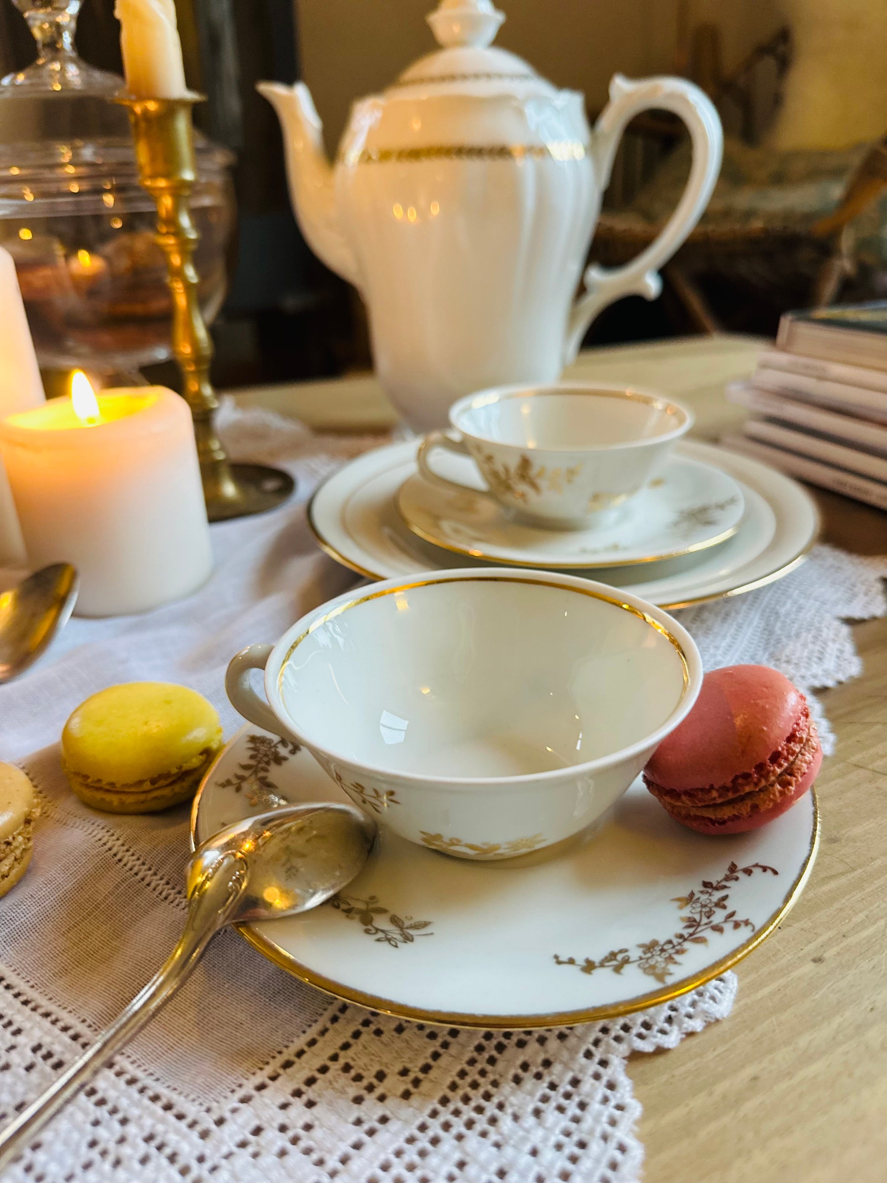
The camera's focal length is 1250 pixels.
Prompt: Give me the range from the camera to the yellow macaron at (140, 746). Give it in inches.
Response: 13.1 inches

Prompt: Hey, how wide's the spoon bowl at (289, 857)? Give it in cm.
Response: 2.4 centimeters

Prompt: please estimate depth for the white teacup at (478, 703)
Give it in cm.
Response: 34.8 centimeters

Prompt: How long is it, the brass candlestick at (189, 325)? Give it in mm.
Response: 166 millimeters

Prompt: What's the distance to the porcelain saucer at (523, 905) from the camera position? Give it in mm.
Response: 282 millimeters

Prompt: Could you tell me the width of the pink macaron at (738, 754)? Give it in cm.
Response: 4.2 centimeters

